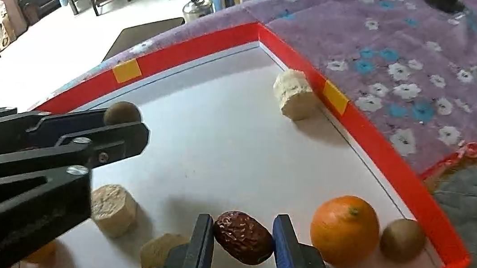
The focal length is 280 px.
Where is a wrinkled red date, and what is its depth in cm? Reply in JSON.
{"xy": [243, 237], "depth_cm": 11.1}
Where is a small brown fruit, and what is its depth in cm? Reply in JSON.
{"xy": [402, 239], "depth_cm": 11.3}
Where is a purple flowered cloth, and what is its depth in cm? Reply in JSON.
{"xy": [416, 50], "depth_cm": 23.9}
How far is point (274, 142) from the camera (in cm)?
18.3
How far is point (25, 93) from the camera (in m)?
1.724
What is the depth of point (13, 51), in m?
2.488
